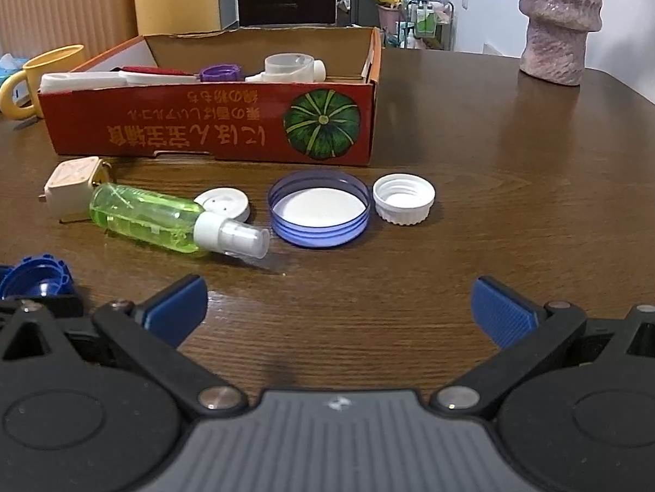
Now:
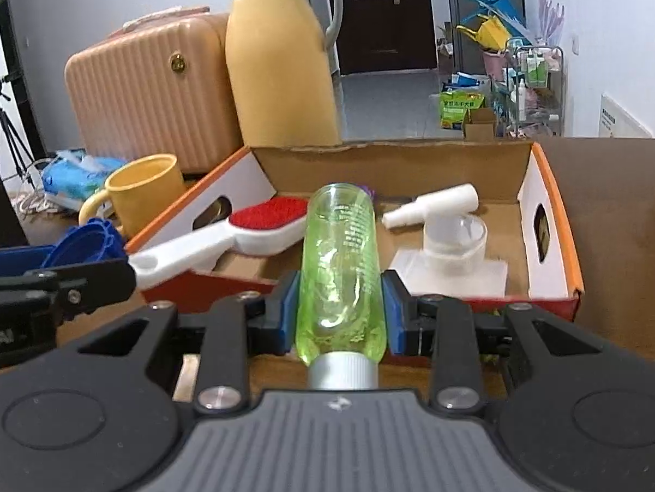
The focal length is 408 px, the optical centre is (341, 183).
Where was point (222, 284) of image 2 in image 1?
[111, 97]
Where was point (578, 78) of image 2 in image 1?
[465, 30]
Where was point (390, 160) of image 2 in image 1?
[256, 43]
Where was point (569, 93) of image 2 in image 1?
[456, 44]
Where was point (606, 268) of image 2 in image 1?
[429, 118]
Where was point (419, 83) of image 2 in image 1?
hidden
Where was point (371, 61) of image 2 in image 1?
[270, 14]
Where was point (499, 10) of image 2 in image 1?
out of view
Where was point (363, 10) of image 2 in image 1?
out of view
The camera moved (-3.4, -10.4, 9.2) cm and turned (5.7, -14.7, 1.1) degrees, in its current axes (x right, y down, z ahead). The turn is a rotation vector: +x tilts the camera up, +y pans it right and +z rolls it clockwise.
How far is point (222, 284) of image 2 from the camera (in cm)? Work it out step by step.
In image 1: (111, 97)
Lens distortion: too large to triangulate
Estimated depth ~ 25.4 cm
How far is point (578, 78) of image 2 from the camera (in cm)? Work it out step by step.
In image 1: (465, 30)
Lens distortion: too large to triangulate
Estimated depth ~ 152.0 cm
